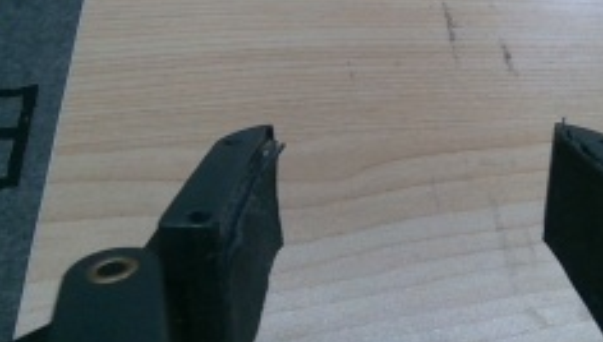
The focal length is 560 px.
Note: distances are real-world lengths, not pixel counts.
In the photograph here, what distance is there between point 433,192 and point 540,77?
0.226 ft

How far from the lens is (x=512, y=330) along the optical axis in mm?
160

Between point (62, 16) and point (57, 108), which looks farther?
point (62, 16)

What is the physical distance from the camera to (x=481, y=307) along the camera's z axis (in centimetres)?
16.4

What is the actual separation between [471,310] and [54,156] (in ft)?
0.474

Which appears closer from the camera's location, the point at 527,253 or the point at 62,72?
the point at 527,253

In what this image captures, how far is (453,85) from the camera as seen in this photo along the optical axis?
0.205 meters

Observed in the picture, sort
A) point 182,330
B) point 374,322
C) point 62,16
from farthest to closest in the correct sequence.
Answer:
point 62,16 > point 374,322 > point 182,330

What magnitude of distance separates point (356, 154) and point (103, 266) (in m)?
0.129

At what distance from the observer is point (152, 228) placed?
0.593 ft

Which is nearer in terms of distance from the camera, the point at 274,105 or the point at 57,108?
the point at 274,105

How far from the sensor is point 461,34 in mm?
218

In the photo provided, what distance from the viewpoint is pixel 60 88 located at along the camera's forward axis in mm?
1065

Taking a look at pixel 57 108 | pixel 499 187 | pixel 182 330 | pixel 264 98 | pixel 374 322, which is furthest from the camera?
pixel 57 108

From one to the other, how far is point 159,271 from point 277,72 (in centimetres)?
14.9

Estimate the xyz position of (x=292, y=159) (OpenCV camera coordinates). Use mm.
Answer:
(-3, -4, 191)

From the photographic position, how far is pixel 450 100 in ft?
0.662

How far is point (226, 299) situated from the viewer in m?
0.076

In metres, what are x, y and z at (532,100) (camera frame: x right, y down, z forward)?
(0.087, -0.026, 0.201)

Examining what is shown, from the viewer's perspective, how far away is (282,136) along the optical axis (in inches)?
7.73

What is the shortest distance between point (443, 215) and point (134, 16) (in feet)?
0.477

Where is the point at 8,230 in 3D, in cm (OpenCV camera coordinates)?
(-45.8, 9.3, 92.8)

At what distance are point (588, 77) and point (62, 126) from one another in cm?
19.6
